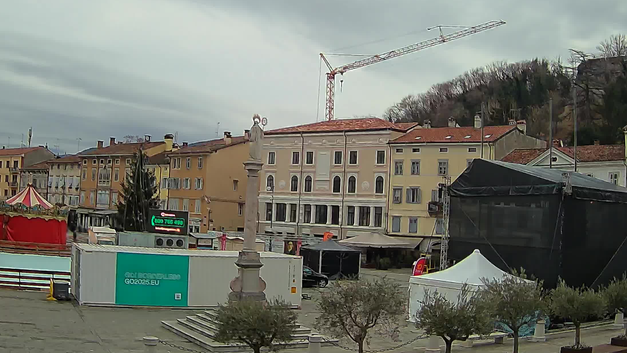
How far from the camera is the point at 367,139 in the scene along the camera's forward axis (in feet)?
209

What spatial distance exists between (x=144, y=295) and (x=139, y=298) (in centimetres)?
23

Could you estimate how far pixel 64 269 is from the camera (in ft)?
123

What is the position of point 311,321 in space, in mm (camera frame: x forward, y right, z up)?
(29521, -104, -5663)

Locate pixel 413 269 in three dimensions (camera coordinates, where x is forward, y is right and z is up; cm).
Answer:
(4871, 645, -602)

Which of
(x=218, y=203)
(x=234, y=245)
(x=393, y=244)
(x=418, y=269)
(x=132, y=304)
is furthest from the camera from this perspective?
(x=218, y=203)

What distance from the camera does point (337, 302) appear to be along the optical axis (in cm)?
1744

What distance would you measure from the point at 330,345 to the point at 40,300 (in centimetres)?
1404

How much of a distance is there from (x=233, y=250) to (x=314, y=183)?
1092 inches

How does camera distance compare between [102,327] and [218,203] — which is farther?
[218,203]

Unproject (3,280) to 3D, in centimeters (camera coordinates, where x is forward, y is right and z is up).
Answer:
(3439, -1435, -478)

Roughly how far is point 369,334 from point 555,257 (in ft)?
32.4

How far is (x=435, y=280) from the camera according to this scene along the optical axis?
26.9m

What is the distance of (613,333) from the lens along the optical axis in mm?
27921

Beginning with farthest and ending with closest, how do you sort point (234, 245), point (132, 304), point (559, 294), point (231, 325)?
point (234, 245) → point (132, 304) → point (559, 294) → point (231, 325)

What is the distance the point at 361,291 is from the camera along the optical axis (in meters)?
17.2

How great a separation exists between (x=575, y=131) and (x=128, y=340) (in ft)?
114

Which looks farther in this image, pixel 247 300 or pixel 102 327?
pixel 102 327

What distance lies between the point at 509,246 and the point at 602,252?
4.19m

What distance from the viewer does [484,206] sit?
34986 mm

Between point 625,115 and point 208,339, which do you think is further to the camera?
point 625,115

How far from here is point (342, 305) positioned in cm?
1740

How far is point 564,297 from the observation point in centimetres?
2231
